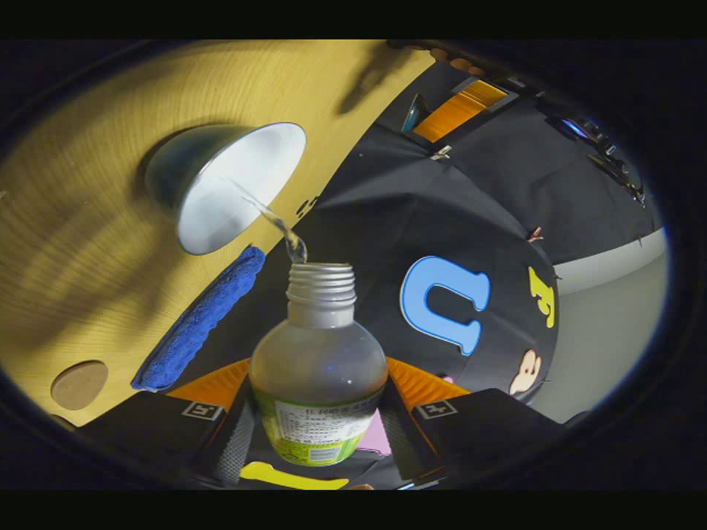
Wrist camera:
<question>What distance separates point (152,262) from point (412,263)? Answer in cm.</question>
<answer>Approx. 52.0 centimeters.</answer>
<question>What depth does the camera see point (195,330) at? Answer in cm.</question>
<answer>Approx. 21.2 centimeters.</answer>
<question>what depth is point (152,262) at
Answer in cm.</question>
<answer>Approx. 10.9 centimeters.</answer>
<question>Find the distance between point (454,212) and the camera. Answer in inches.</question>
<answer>Approx. 23.5 inches.</answer>
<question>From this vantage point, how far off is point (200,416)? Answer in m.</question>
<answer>Approx. 0.046 meters.</answer>
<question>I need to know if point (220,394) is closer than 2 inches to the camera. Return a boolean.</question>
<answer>False</answer>
